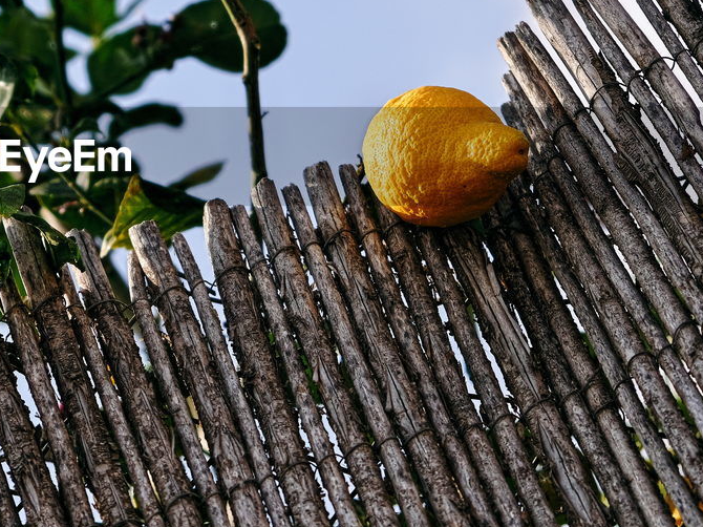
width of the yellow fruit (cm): 7.3
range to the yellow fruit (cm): 103.9
